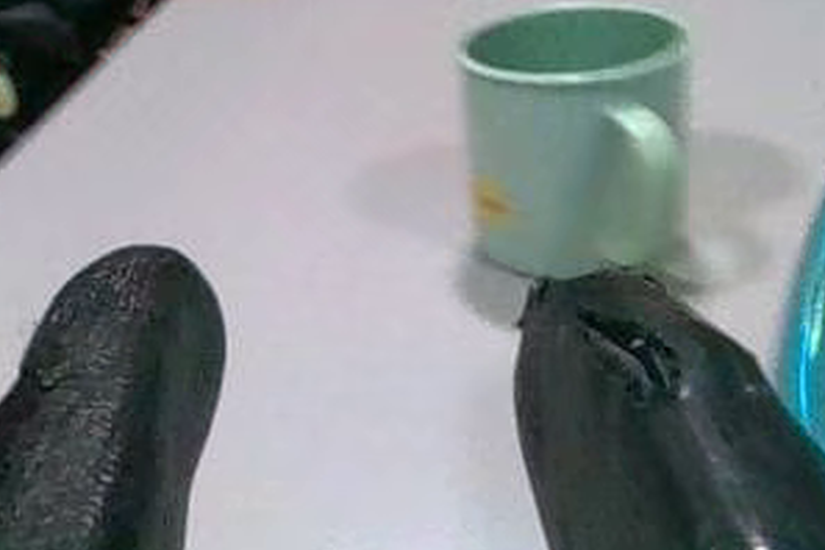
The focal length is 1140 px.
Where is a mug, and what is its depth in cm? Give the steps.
Position in the image: (573, 87)
Edge pixels: (470, 141), (681, 141)
Size in the image = 681 - 470 = 211 px
Real size ≈ 7.1 cm
Distance = focal length × real size / size in the image = 1140 × 7.1 / 211 = 38.4 cm
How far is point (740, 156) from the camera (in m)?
0.479
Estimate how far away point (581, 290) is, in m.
0.088
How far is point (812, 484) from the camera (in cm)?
6.6
